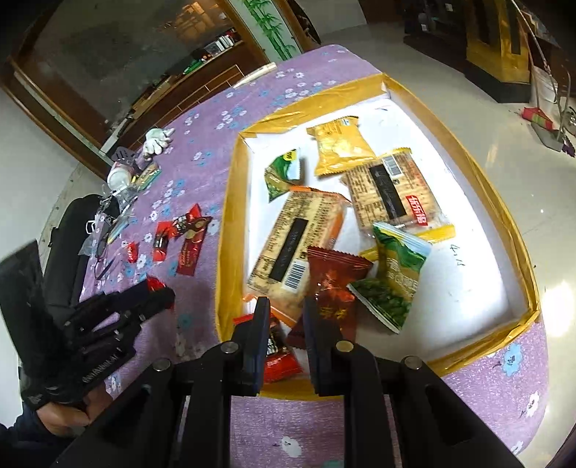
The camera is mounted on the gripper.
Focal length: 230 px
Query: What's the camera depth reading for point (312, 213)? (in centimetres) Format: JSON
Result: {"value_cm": 20.0}
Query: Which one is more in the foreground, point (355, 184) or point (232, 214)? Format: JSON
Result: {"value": "point (355, 184)"}
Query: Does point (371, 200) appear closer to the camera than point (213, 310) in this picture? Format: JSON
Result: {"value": true}
